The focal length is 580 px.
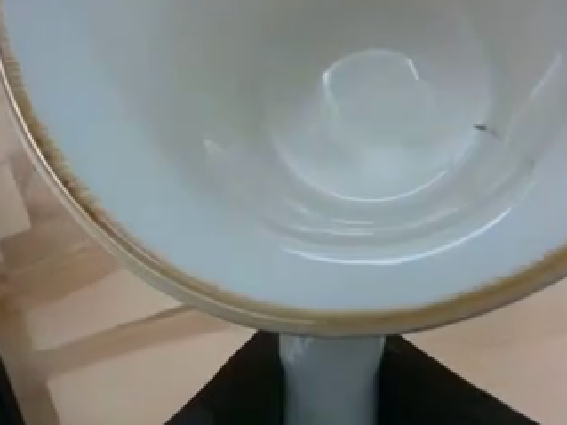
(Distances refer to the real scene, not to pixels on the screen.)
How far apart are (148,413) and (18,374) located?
0.06 meters

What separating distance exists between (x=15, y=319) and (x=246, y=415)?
0.18 metres

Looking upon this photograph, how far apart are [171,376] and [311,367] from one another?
140 millimetres

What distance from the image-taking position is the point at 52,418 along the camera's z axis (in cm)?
22.1

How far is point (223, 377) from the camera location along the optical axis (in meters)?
0.08

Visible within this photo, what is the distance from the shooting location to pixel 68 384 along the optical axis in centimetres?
21.8

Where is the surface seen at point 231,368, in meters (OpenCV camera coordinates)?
(-0.008, 0.023, 0.083)

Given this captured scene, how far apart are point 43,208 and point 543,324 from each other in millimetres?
180

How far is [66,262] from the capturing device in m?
0.21

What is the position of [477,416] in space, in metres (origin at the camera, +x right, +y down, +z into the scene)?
(0.023, 0.024, 0.067)

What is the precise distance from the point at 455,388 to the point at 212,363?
0.14 m

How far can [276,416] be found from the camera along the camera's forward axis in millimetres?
75

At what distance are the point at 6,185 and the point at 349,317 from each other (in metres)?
0.19

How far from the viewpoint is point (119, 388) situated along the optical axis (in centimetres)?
21.4

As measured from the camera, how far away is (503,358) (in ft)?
0.61

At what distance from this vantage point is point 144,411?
0.21 metres

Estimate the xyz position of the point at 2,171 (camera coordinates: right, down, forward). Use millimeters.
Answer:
(-107, -15, 216)

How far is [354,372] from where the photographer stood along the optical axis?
0.08 m
